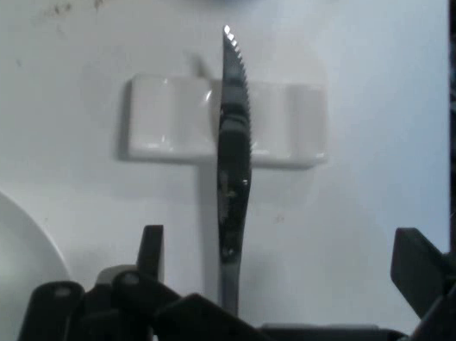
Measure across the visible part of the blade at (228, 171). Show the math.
Real span ~ 1.7 cm
Edges: (216, 171), (251, 171)
Span in the image = 251 - 216 = 35 px
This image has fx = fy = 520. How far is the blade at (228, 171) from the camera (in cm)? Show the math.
Depth = focal length * real span / span in the image = 520 * 1.7 / 35 = 25.3 cm
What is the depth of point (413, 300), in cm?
15.5
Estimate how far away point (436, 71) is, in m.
0.29
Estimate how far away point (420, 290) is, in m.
0.15
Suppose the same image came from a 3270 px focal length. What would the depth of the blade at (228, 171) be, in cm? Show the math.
Depth = focal length * real span / span in the image = 3270 * 1.7 / 35 = 158.8 cm
